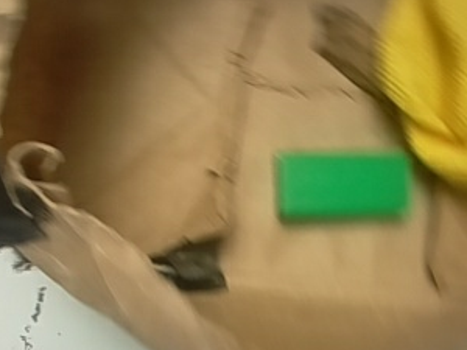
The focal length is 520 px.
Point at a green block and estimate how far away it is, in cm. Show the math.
Location: (319, 184)
Edges: (277, 186), (408, 186)
Size in pixels = 408 − 277 = 131 px
Physical size ≈ 6.1 cm
Depth = focal length × physical size / size in pixels = 520 × 6.1 / 131 = 24.2 cm
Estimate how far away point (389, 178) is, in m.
0.236
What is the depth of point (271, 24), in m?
0.252
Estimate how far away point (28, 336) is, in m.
0.244
